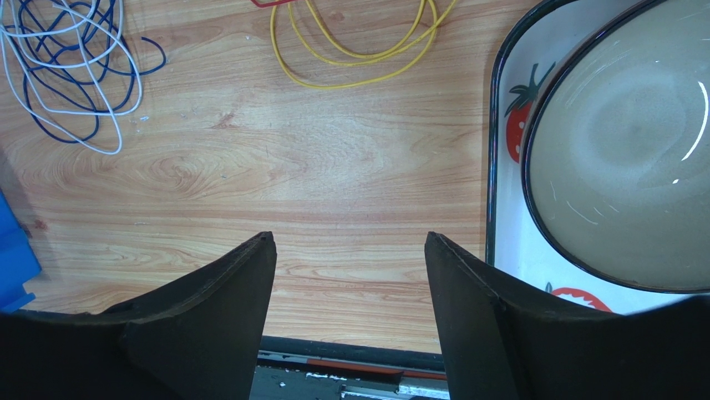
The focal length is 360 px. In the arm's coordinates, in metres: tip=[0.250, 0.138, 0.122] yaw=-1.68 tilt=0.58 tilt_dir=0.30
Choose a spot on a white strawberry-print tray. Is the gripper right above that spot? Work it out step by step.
White strawberry-print tray: pixel (561, 21)
Going straight down, the gripper lands at: (390, 170)
Error right in the image ≈ 0.088 m
Error up in the image ≈ 0.089 m
Image right, in the arm's axes = (cos(yaw), sin(yaw)) = (cos(-1.68), sin(-1.68)) = (-0.109, -0.994)
Image up, in the arm's axes = (-sin(yaw), cos(yaw)) = (0.994, -0.109)
Move = error right × image right + error up × image up = 0.088 × (-0.109, -0.994) + 0.089 × (0.994, -0.109) = (0.079, -0.097) m
Target = tip + move = (0.250, 0.138) + (0.079, -0.097) = (0.329, 0.041) m
Distance to move = √(0.079² + (-0.097)²) = 0.125 m
Lined up (within 0.02 m)? 0.125 ≥ 0.02, so no
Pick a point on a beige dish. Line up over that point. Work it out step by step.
Beige dish: pixel (614, 163)
Going straight down, the gripper lands at: (390, 170)
Error right in the image ≈ 0.127 m
Error up in the image ≈ 0.017 m
Image right, in the arm's axes = (cos(yaw), sin(yaw)) = (cos(-1.68), sin(-1.68)) = (-0.109, -0.994)
Image up, in the arm's axes = (-sin(yaw), cos(yaw)) = (0.994, -0.109)
Move = error right × image right + error up × image up = 0.127 × (-0.109, -0.994) + 0.017 × (0.994, -0.109) = (0.003, -0.128) m
Target = tip + move = (0.250, 0.138) + (0.003, -0.128) = (0.253, 0.010) m
Distance to move = √(0.003² + (-0.128)²) = 0.128 m
Lined up before moving (within 0.02 m)? 0.128 ≥ 0.02, so no
